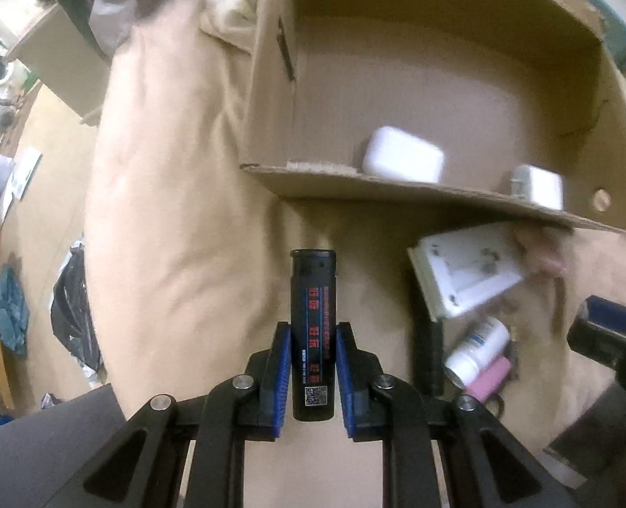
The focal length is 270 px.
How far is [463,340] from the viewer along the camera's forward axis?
16.0 cm

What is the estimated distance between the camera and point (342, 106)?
18.3 cm

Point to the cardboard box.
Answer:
[404, 192]

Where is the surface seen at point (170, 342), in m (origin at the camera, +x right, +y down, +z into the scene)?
(-0.097, 0.060, 0.160)

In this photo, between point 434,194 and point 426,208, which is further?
point 426,208

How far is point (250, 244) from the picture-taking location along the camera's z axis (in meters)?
0.171

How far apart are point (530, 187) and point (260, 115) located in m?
0.200

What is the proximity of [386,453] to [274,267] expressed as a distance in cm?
13.1

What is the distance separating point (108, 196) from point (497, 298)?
1.068 feet

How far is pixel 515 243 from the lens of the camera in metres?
0.148

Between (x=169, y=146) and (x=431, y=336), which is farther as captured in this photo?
(x=169, y=146)

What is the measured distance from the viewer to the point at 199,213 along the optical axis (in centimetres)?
17.6

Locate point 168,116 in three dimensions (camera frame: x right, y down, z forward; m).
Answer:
(-0.127, -0.122, 0.194)

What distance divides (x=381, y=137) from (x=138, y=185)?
0.189 meters

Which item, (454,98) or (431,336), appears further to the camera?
(454,98)

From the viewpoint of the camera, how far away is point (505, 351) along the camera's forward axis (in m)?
0.154

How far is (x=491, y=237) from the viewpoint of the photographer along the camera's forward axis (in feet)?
0.486

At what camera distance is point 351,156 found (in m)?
0.182

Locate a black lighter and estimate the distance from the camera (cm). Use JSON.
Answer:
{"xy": [313, 311], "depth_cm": 11.1}
